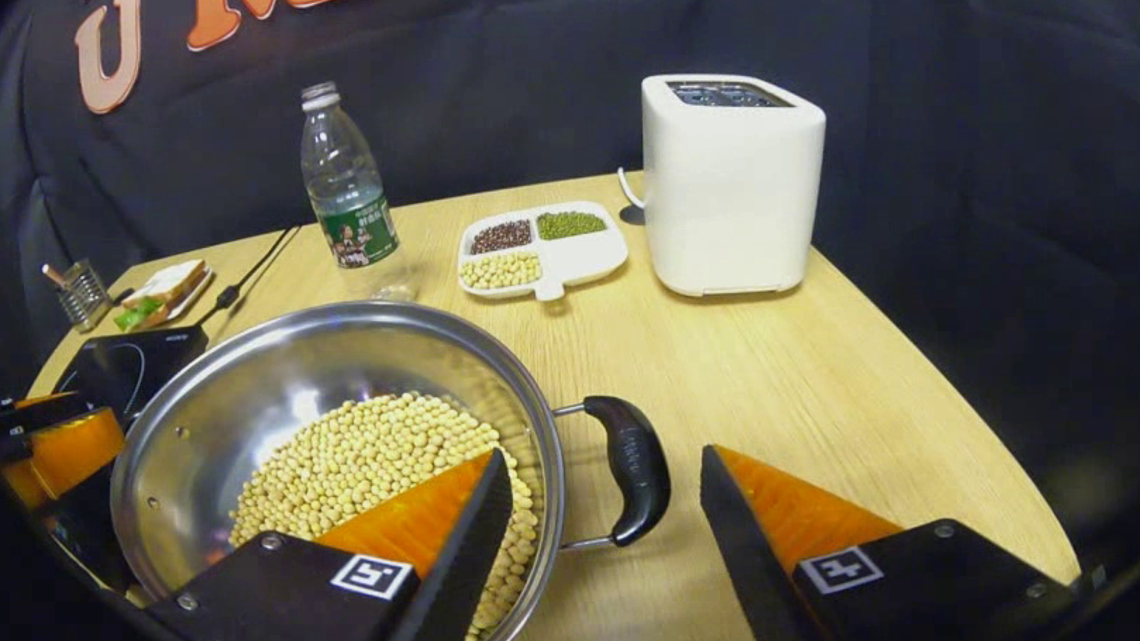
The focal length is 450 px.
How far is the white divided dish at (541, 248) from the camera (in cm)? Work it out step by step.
Physical span: about 15.6 cm
Edges: (457, 269), (625, 239)
Span in pixels = sqrt((625 - 457)^2 + (269 - 239)^2) = 171 px
Depth = focal length * physical span / span in pixels = 450 * 15.6 / 171 = 41.1 cm
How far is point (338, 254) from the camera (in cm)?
31.9
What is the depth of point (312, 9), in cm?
45.0
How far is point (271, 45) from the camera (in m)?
0.454
